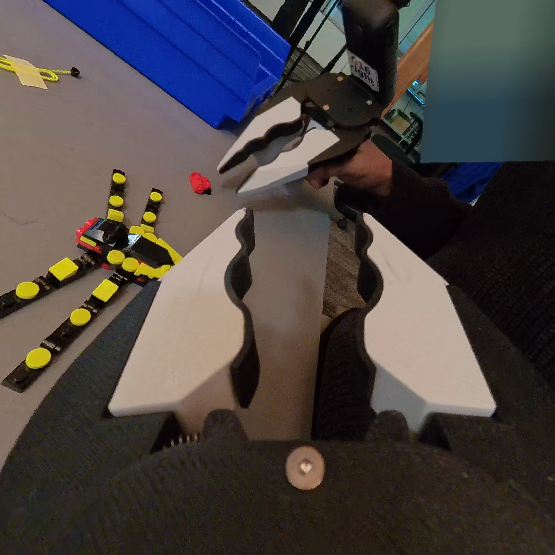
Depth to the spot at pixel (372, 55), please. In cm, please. 24.1 cm
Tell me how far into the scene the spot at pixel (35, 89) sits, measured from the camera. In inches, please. 10.0 in
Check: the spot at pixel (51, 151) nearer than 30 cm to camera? yes
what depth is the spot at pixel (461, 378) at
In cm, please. 6.7 cm
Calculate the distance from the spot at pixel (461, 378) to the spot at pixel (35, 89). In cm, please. 33.2 cm
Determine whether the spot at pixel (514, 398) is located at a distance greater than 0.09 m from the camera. no
